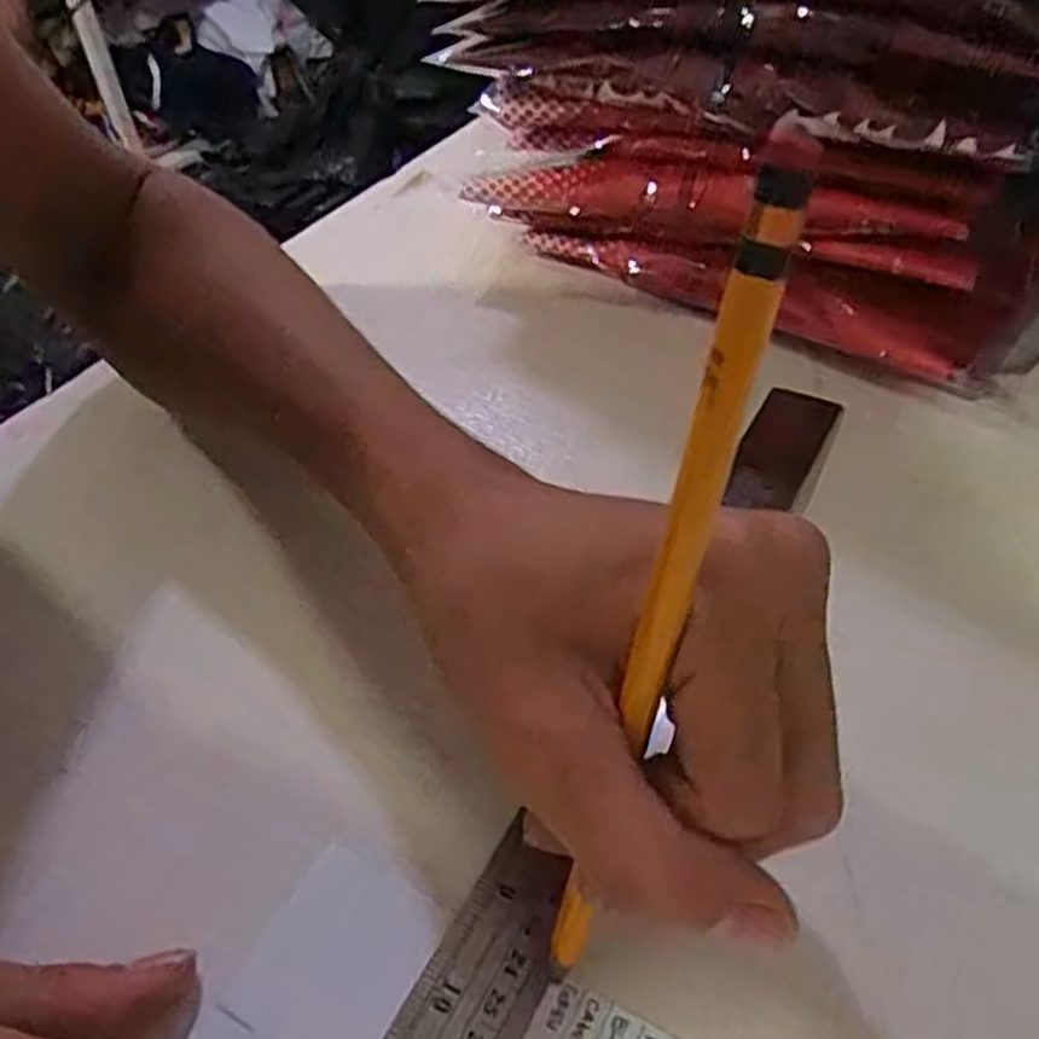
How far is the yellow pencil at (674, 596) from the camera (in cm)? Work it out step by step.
Edges: (800, 131), (554, 963)
Physical size parallel to the image plane ≈ 15.7 cm
Size in pixels = sqrt((800 - 554)^2 + (963 - 131)^2) = 868 px
Focal length ≈ 910 px
Depth = focal length * physical size / size in pixels = 910 * 15.7 / 868 = 16.5 cm
